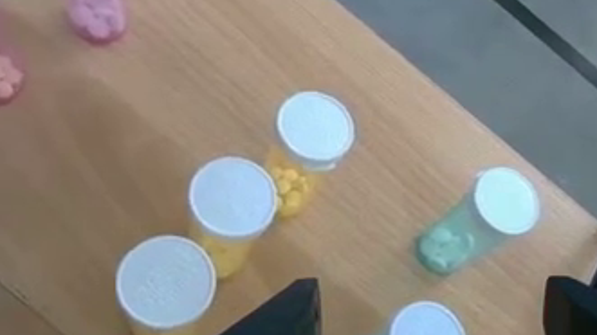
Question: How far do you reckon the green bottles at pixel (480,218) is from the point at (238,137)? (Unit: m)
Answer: 0.113

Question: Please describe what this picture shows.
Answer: The picture shows several small translucent containers with white lids and colored contents standing on a wooden surface, with pink objects in the upper left corner and dark gripper parts at the bottom edge.

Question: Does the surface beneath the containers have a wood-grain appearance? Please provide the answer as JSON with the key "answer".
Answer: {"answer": "yes"}

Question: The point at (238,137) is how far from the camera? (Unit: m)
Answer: 0.262

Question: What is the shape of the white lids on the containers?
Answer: Round and flat

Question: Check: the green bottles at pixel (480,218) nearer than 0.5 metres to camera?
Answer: Yes.

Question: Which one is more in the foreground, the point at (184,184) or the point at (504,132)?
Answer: point at (184,184)

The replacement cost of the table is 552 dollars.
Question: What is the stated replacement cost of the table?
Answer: 552 dollars

